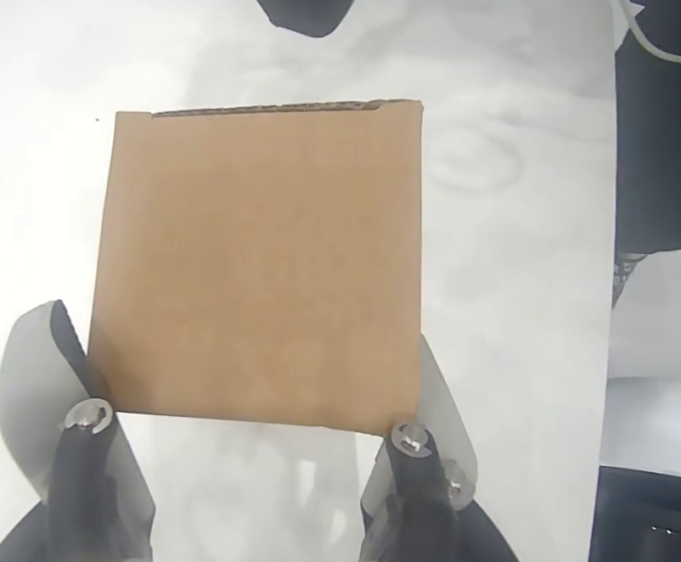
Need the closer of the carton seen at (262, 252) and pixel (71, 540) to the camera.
pixel (71, 540)
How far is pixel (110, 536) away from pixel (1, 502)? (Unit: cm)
about 20.0 cm
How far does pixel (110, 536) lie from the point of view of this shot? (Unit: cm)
about 5.7 cm
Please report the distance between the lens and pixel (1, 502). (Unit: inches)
about 6.8 in
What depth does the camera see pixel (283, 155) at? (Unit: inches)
about 4.5 in
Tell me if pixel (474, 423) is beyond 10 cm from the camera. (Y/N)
Y
